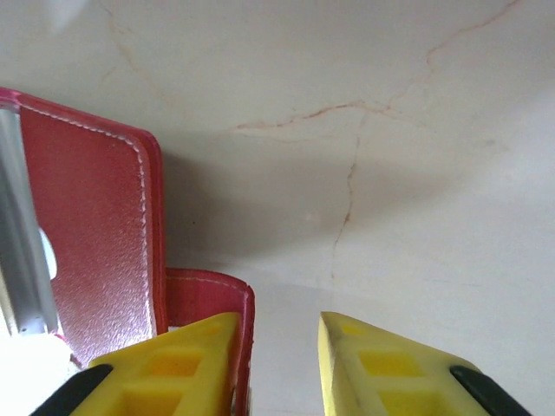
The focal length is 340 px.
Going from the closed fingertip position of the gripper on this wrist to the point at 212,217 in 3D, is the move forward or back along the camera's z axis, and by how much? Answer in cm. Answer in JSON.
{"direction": "forward", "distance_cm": 2.0}

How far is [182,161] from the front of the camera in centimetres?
10.7

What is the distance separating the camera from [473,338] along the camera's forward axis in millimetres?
123

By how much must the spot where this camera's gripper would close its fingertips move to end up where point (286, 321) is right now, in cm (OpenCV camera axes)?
(0.3, 1.0, 3.6)

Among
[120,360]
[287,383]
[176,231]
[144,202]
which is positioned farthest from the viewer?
[287,383]

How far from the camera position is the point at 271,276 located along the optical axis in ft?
0.40

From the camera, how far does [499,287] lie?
0.11 metres

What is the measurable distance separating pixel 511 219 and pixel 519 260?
16 mm

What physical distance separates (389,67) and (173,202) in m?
0.08

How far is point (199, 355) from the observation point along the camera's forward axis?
0.225 ft

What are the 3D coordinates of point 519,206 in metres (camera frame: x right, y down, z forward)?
(0.072, 0.000, 0.100)

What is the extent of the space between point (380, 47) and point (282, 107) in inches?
1.16

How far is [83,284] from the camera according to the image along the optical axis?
11.0 cm

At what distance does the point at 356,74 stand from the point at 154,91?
57 millimetres

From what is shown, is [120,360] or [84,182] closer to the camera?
[120,360]

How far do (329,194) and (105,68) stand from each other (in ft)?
0.25

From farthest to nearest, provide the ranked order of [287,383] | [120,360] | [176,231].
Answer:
[287,383] → [176,231] → [120,360]

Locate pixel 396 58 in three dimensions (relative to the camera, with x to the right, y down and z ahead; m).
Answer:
(0.031, -0.038, 0.087)

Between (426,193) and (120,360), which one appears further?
(426,193)

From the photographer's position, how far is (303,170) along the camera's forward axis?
0.338 ft

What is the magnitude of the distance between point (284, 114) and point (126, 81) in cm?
4.7

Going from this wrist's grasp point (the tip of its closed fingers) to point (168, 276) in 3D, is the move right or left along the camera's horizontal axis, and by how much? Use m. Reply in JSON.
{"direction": "left", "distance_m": 0.034}

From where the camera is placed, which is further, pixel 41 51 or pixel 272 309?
pixel 272 309

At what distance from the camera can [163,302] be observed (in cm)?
10.1

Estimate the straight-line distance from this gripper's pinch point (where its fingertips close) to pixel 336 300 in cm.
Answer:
3.5

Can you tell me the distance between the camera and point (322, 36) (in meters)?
0.09

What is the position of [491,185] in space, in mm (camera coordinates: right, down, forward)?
(62, -7, 98)
